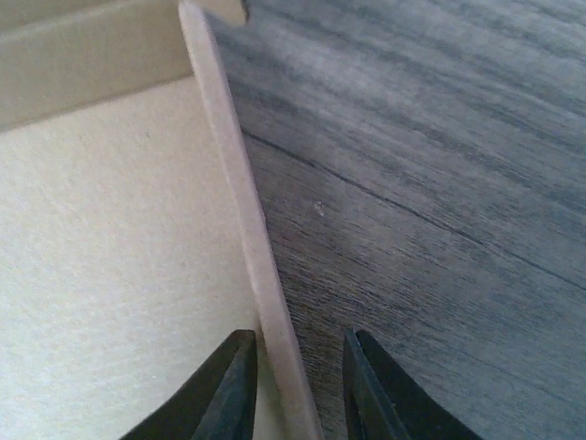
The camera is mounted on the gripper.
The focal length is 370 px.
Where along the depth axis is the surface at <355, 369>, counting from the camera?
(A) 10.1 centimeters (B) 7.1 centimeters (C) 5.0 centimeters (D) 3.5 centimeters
B
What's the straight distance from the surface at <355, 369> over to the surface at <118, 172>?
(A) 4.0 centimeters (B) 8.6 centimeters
B
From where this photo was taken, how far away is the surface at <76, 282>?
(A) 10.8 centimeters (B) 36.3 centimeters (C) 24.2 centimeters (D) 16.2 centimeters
A
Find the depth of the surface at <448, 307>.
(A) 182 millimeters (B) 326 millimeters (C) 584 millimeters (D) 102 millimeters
D
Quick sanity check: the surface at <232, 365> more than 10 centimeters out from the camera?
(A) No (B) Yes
A
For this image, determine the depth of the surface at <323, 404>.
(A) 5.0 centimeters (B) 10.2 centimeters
B
